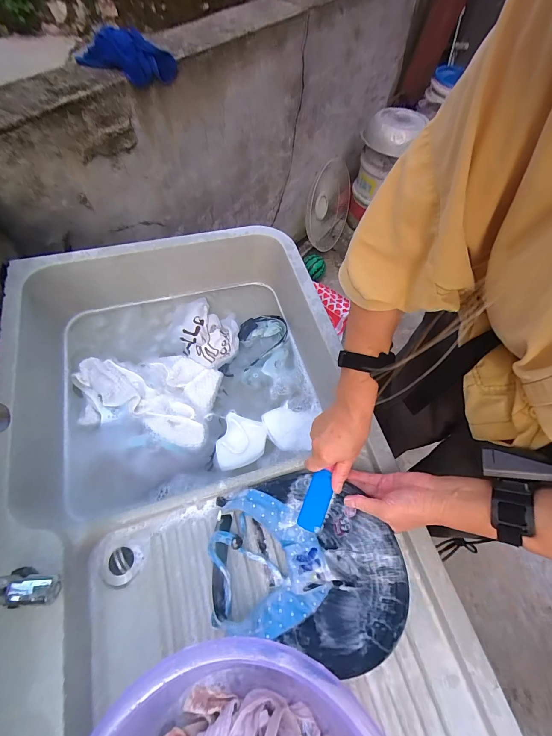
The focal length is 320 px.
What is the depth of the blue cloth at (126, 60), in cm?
73.0
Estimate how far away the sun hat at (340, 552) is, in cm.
41.7
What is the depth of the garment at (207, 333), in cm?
74.3
